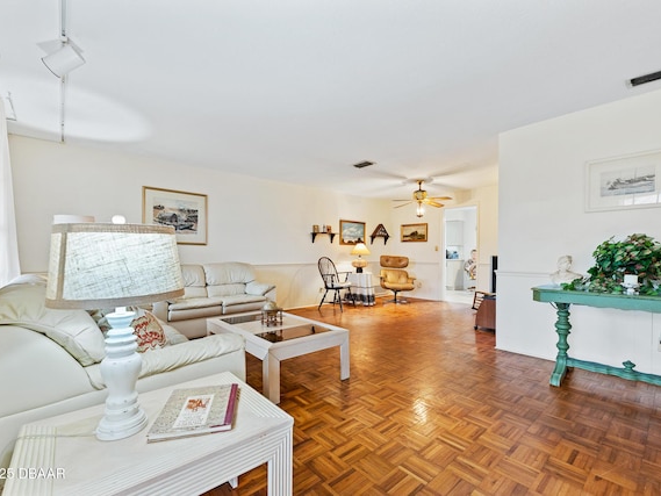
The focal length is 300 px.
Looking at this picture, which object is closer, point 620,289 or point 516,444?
point 516,444

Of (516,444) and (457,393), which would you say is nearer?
(516,444)

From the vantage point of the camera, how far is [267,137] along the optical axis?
341 cm

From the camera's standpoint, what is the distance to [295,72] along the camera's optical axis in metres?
2.17

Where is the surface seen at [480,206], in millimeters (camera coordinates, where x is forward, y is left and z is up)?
(5826, -2945, 819)

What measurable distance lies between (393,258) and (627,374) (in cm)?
485

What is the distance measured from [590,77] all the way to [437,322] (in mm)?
3396

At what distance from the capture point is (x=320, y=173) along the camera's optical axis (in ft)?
16.1

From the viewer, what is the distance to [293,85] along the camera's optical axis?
7.65ft

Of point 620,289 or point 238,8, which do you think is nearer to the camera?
point 238,8

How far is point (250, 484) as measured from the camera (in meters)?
1.46

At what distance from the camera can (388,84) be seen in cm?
229

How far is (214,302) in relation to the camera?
388 centimetres

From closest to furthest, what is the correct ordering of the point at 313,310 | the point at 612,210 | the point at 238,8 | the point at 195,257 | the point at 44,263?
the point at 238,8 → the point at 612,210 → the point at 44,263 → the point at 195,257 → the point at 313,310

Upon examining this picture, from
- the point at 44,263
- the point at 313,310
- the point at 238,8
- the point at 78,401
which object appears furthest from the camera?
the point at 313,310

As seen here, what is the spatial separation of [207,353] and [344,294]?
16.8 feet

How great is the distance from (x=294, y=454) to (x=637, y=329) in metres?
2.94

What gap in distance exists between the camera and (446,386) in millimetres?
2413

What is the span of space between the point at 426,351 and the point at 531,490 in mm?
1903

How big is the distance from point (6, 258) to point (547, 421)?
439cm

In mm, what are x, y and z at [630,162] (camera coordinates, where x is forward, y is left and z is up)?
(2474, -2550, 731)

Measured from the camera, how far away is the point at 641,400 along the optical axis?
2.12 meters

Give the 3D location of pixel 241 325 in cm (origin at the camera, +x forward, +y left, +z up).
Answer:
(283, 82, -72)
